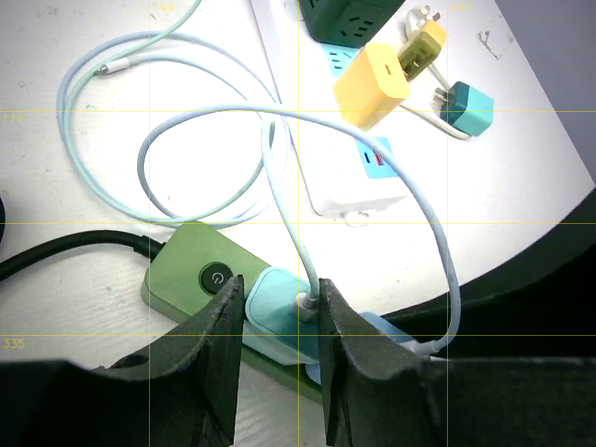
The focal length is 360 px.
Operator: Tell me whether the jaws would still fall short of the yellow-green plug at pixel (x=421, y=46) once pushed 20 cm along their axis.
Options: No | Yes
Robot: Yes
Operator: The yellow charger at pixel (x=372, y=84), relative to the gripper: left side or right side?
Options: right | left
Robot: right
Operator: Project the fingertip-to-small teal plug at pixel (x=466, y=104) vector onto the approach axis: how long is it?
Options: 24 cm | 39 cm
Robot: 24 cm
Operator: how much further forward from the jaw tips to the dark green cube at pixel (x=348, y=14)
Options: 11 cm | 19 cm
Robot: 19 cm
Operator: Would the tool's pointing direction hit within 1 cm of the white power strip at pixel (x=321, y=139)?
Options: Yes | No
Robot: No
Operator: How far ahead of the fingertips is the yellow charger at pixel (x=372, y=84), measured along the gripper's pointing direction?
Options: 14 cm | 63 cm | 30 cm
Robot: 14 cm
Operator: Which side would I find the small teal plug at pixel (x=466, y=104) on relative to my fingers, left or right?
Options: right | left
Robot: right
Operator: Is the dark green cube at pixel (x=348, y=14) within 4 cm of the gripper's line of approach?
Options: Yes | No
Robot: No
